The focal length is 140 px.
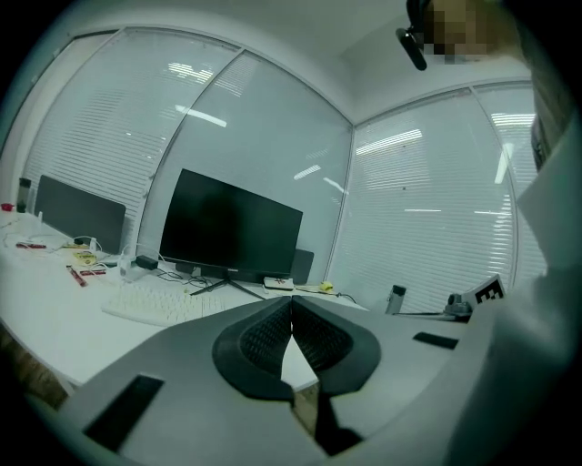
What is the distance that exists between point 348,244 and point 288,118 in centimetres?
104.9

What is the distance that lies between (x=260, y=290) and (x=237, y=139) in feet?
2.79

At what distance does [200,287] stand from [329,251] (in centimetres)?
93.7

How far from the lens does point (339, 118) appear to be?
1109 mm

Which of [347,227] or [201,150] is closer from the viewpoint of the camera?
[201,150]

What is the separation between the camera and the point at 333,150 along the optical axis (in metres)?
1.07

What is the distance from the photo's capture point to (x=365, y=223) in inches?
37.43

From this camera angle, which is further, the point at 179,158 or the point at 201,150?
the point at 201,150

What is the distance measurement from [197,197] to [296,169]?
64.9 cm

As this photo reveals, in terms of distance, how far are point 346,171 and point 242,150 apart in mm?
936

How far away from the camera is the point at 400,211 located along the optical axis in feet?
2.43

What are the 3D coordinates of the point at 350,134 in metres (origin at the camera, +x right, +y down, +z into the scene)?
(0.626, -1.017, 1.200)

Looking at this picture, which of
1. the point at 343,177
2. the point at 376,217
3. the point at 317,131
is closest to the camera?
the point at 376,217

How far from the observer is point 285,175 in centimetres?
84.9

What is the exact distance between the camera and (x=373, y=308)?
0.74 m

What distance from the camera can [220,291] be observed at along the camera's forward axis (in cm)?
54.5

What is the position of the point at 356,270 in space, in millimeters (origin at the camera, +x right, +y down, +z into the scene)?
(477, 288, 916)

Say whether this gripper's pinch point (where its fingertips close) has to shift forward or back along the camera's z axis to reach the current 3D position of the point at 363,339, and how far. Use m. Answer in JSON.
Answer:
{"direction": "back", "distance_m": 0.065}

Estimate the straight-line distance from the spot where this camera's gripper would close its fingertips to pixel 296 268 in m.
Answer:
0.80

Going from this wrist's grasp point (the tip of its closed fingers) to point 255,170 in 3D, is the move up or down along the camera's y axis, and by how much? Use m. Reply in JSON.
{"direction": "up", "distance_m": 0.406}

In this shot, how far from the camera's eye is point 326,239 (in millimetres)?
1078

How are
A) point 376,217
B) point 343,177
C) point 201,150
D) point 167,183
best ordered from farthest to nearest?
point 343,177 > point 376,217 > point 201,150 > point 167,183

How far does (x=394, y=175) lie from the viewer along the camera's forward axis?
2.651ft

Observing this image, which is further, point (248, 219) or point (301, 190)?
point (301, 190)

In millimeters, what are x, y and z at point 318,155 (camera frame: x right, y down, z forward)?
(218, -594, 984)

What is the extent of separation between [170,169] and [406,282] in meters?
1.39

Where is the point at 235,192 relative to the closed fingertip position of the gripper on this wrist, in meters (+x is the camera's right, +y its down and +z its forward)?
(-0.246, -0.221, 0.451)
